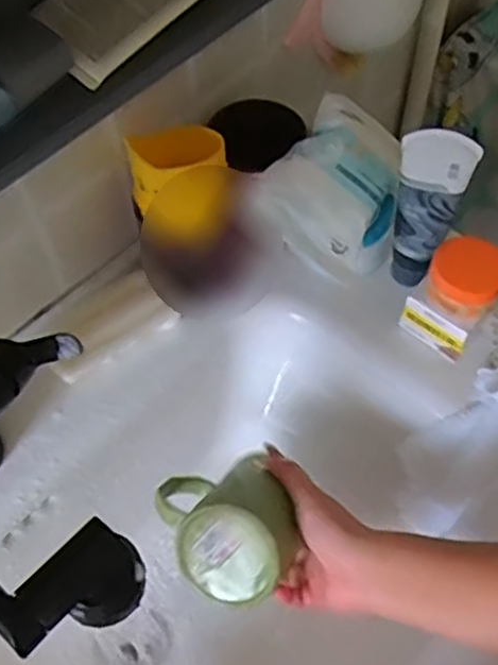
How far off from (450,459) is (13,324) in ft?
1.238

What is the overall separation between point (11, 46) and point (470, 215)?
771 millimetres

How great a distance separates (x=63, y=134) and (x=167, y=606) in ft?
1.393

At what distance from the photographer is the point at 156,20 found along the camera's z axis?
0.452 meters

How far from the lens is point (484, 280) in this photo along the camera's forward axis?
0.592 metres

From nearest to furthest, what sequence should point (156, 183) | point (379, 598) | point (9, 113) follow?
point (9, 113) < point (379, 598) < point (156, 183)

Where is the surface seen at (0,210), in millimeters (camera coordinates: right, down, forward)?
(-187, -92, 559)

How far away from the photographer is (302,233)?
1.996 feet

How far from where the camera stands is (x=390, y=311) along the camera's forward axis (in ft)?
2.212

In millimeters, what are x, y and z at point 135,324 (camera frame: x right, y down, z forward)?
(-98, -7, 642)

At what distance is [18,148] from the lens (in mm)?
420

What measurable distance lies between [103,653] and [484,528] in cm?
33.3

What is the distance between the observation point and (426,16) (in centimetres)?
86.1

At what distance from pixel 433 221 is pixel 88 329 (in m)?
0.304

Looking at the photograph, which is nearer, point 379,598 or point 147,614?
point 379,598

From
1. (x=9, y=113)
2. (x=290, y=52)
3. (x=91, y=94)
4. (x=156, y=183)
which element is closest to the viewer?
(x=9, y=113)

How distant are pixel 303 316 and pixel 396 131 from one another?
15.91 inches

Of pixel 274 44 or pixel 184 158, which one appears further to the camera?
pixel 274 44

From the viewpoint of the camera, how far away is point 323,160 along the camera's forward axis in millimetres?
612

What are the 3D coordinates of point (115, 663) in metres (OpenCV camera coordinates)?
(-0.113, 0.280, 0.636)

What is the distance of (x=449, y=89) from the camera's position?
3.076 ft

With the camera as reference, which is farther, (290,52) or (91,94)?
(290,52)

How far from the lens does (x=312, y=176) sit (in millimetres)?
602
